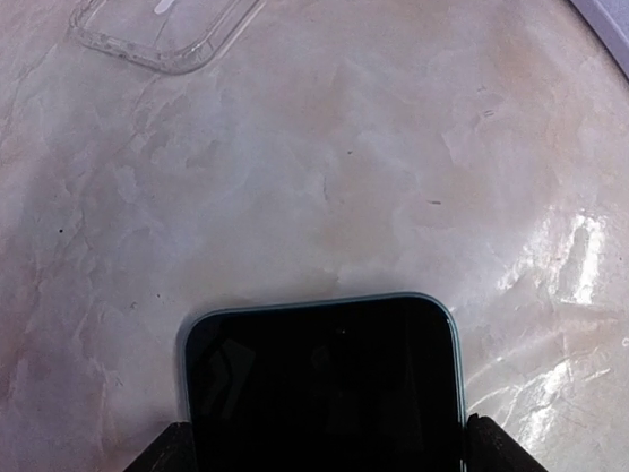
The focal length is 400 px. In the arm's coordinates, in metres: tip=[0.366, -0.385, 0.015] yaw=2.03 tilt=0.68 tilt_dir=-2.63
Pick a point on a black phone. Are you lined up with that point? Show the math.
Black phone: pixel (327, 404)
Spot straight below the gripper: (329, 444)
Offset right in the picture ~ 0.000 m
Offset up in the picture ~ 0.011 m
Picture right, in the arm's axes = (cos(yaw), sin(yaw)) = (cos(2.03), sin(2.03)) = (-0.443, 0.896)
Picture up, in the arm's axes = (-sin(yaw), cos(yaw)) = (-0.896, -0.443)
Move = offset right * picture right + offset up * picture up = 0.000 * (-0.443, 0.896) + 0.011 * (-0.896, -0.443) = (-0.010, -0.005) m
Goal = tip + move = (0.366, -0.385) + (-0.010, -0.005) = (0.356, -0.390) m
Distance to move = sqrt((-0.010)**2 + (-0.005)**2) = 0.011 m
Lined up (within 0.02 m)? 0.011 < 0.02, so yes
